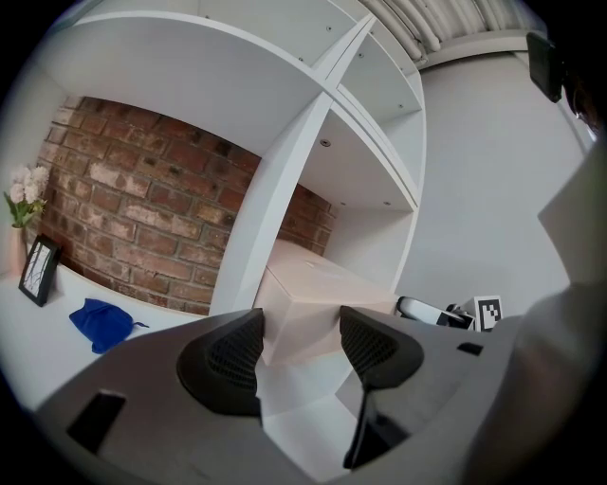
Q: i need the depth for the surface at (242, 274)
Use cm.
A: ~11.1 cm
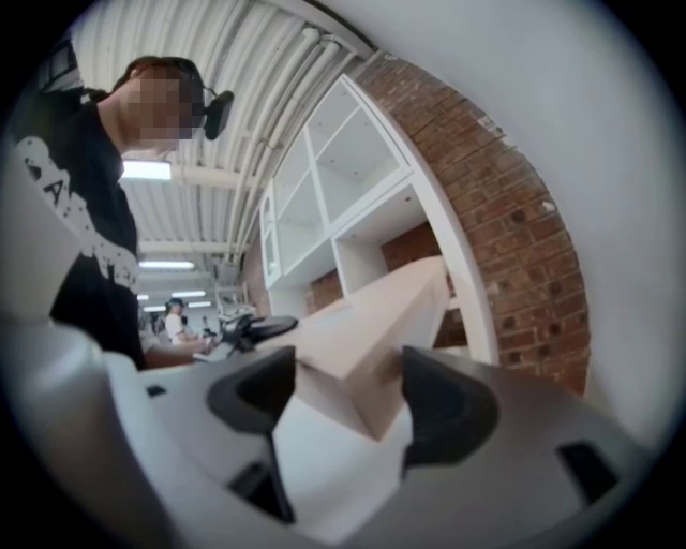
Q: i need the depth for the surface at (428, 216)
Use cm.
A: ~25.8 cm
